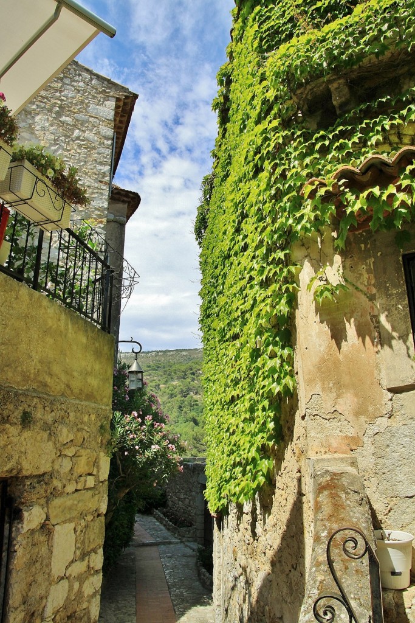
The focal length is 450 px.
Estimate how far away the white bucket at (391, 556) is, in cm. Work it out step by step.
Edges: (393, 530), (393, 590)
True span ≈ 38.9 cm
Apparent span = 590 - 530 = 60 px
Depth = focal length · true span / apparent span = 450 · 38.9 / 60 = 291.8 cm
